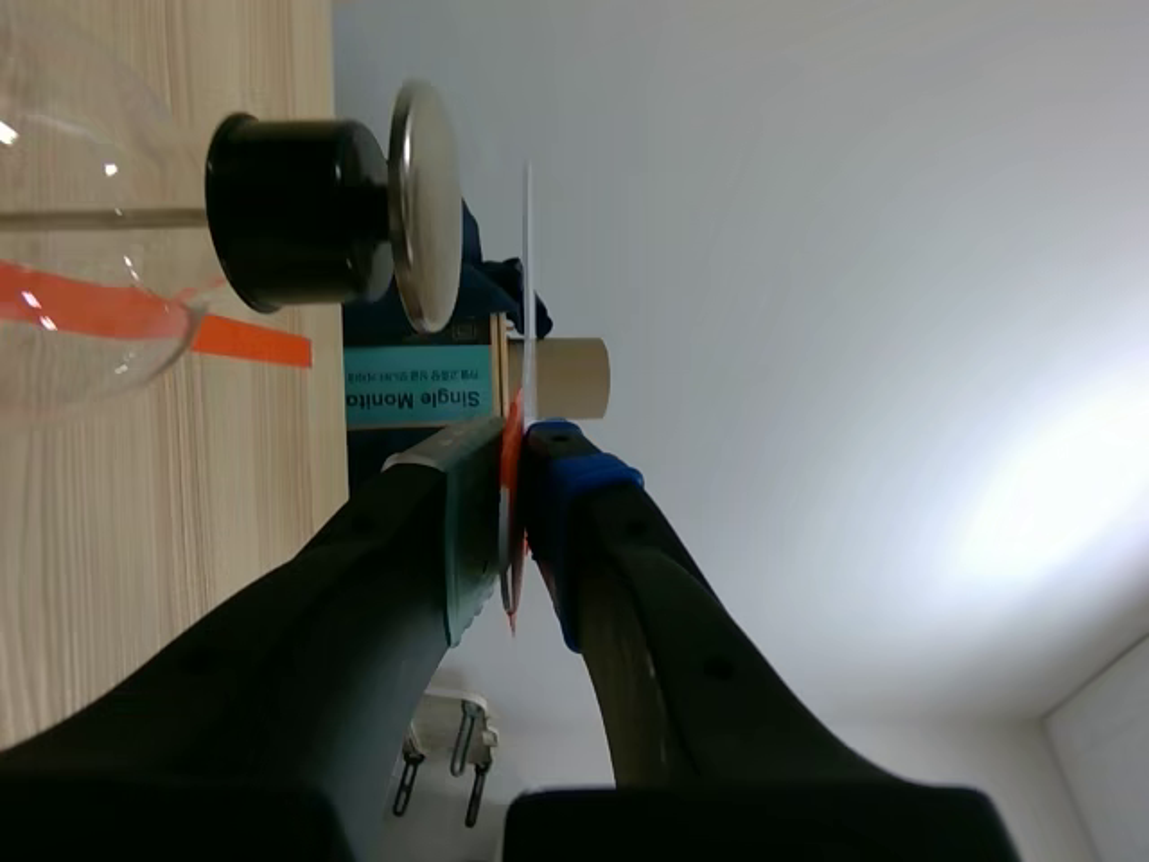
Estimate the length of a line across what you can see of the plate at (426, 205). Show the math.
True size: about 4.7 cm
Edges: (425, 83), (425, 333)
Apparent size = 333 - 83 = 250 px
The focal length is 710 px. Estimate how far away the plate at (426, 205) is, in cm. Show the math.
Depth = focal length * true size / apparent size = 710 * 4.7 / 250 = 13.3 cm
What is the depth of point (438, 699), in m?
2.063
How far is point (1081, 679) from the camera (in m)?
2.015
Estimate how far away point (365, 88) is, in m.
0.888
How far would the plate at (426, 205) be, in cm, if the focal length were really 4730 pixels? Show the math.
Depth = focal length * true size / apparent size = 4730 * 4.7 / 250 = 88.9 cm
